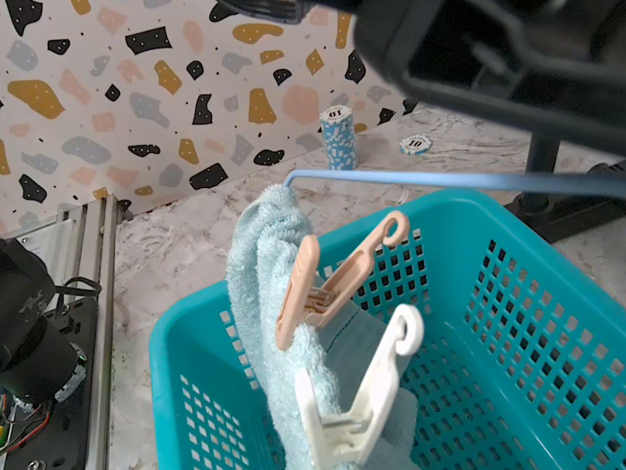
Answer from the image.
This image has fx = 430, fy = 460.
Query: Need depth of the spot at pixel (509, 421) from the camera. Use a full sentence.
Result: The spot at pixel (509, 421) is at a depth of 307mm.
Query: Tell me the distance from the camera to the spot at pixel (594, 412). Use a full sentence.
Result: Seen from the camera, the spot at pixel (594, 412) lies at a depth of 254mm.
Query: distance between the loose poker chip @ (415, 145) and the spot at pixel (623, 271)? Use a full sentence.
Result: The vector from the loose poker chip @ (415, 145) to the spot at pixel (623, 271) has a length of 281mm.
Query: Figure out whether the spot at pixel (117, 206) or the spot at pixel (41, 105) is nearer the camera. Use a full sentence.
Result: In this photo, of the spot at pixel (41, 105) and the spot at pixel (117, 206), the one closer to the camera is the spot at pixel (41, 105).
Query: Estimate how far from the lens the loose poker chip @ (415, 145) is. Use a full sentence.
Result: Relative to the camera, the loose poker chip @ (415, 145) sits at a depth of 593mm.
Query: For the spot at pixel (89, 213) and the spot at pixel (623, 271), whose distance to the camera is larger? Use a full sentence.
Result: Of the two, the spot at pixel (89, 213) and the spot at pixel (623, 271), the farther is the spot at pixel (89, 213).
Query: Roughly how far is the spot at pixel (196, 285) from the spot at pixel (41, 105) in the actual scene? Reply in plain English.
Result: Straight-line distance, the spot at pixel (196, 285) to the spot at pixel (41, 105): 322mm.
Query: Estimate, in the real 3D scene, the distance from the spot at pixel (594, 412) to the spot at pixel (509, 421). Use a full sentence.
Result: A straight line from the spot at pixel (594, 412) to the spot at pixel (509, 421) would be 65mm long.
